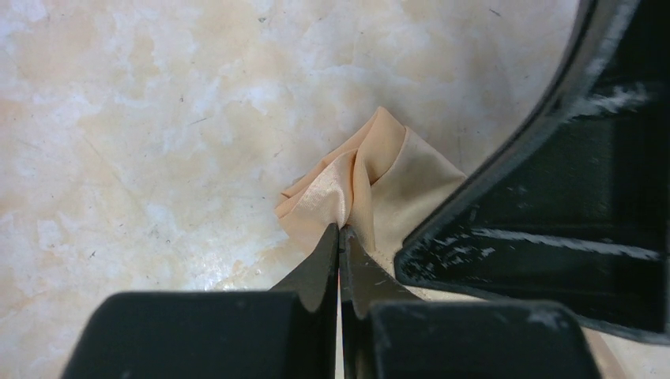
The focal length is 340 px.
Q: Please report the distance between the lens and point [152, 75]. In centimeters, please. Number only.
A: 19.3
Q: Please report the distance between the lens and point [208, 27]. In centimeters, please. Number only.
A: 19.2
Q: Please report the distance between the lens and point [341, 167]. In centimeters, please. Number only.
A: 15.0
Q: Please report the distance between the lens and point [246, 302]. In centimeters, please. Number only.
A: 3.3
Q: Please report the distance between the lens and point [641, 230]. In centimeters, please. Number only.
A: 8.9
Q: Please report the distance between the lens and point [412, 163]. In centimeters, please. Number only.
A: 16.5
